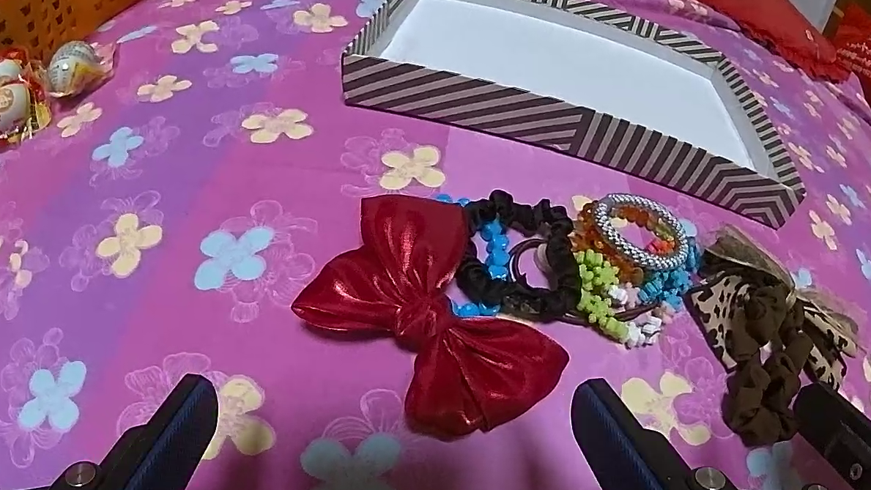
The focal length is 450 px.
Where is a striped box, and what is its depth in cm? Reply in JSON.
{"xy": [458, 100], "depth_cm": 25.1}
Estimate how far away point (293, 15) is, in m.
0.348
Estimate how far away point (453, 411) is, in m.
0.147
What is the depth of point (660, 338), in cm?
18.6
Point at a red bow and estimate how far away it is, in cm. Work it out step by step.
Location: (436, 313)
Edge pixels: (361, 245), (529, 410)
Size in pixels = √((529 - 361)² + (410 - 245)²) = 235 px
Physical size ≈ 9.4 cm
Distance = focal length · physical size / size in pixels = 450 · 9.4 / 235 = 18.0 cm
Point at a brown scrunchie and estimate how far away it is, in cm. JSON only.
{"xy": [766, 379], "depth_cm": 15.2}
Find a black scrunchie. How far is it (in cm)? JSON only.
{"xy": [517, 261], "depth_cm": 20.6}
